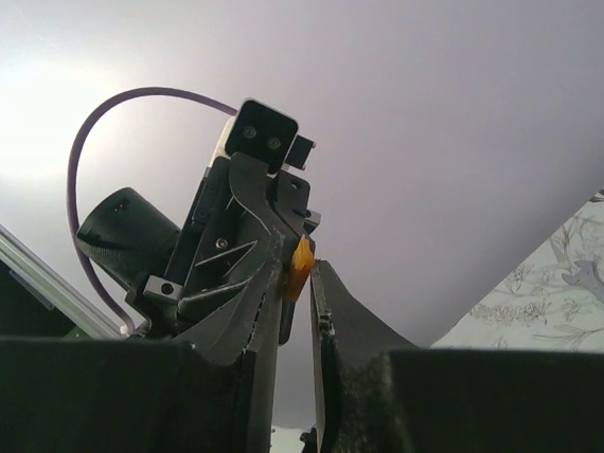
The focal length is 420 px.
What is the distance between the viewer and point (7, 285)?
0.846 m

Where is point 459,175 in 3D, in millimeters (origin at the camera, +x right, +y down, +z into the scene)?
(254, -83, 671)

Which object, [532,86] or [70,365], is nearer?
[70,365]

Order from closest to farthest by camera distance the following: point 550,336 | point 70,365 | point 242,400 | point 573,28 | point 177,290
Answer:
point 70,365 → point 242,400 → point 177,290 → point 550,336 → point 573,28

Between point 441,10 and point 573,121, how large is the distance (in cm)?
26.9

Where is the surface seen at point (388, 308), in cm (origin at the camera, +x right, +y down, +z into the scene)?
(14.9, 14.2, 72.3)

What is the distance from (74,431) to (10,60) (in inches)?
33.50

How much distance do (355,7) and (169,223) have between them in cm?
49.6

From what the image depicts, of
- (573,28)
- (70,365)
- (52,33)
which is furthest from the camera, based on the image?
(52,33)

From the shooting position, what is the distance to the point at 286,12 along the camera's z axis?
0.631 meters

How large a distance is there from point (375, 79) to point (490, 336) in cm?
41.8

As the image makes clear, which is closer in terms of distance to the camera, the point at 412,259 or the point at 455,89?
the point at 455,89

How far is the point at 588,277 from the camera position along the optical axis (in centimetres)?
52.5

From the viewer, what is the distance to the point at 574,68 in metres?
0.626

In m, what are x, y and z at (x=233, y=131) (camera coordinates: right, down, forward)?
(-0.045, -0.063, 0.275)

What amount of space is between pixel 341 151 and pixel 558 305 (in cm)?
37.4

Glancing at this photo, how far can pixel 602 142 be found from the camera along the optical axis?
2.118ft

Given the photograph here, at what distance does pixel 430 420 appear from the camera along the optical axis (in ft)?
0.102

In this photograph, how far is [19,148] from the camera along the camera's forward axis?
702 mm

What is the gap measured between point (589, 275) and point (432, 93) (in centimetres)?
33.7

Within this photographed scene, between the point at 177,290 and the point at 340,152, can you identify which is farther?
the point at 340,152

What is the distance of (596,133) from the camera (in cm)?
64.4

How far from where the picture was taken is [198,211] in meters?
0.231
